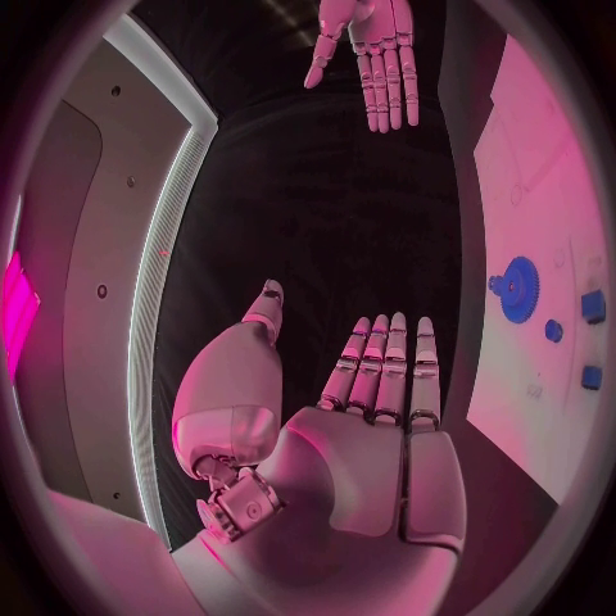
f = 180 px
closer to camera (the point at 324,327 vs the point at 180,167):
The point at 324,327
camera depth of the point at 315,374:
58.2 cm
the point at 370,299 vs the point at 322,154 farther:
The point at 322,154
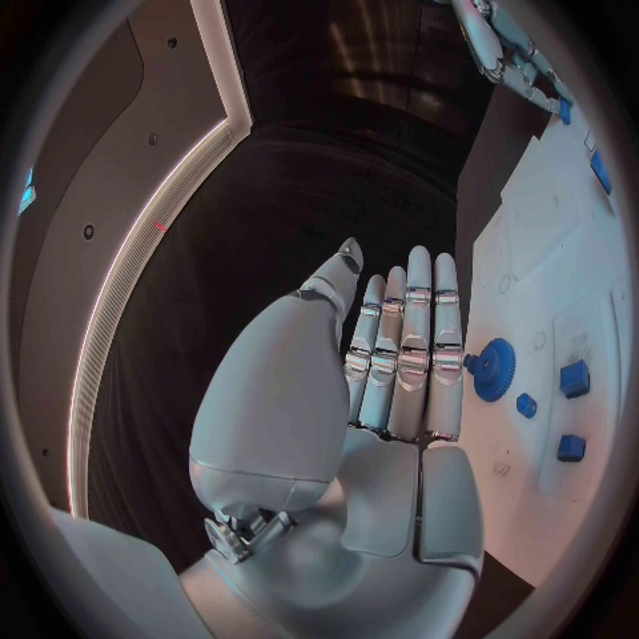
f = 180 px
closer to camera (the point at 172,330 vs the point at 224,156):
The point at 172,330
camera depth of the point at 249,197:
90.0 cm
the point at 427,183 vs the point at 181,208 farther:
The point at 181,208
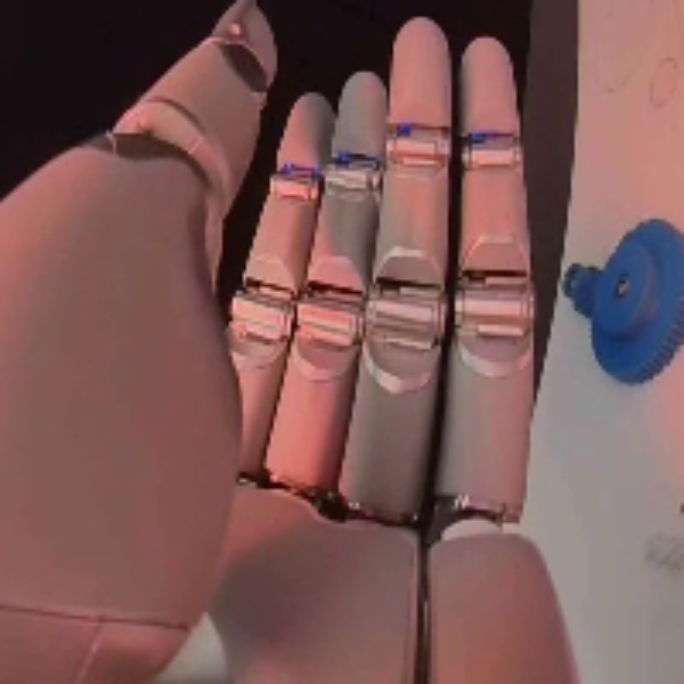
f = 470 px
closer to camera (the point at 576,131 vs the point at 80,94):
The point at 576,131
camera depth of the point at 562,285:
25.6 cm
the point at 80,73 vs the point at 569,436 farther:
The point at 80,73
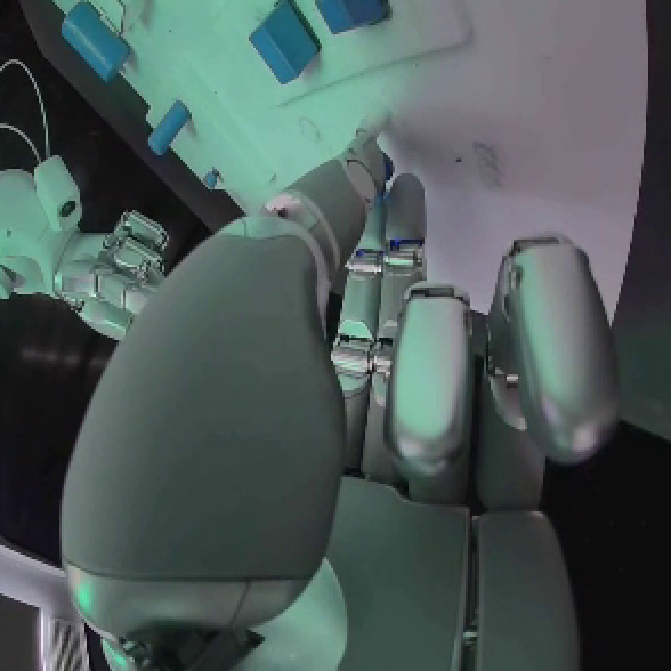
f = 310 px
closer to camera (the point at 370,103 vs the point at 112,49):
The point at 370,103
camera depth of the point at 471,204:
13.7 cm
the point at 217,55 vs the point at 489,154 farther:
The point at 217,55
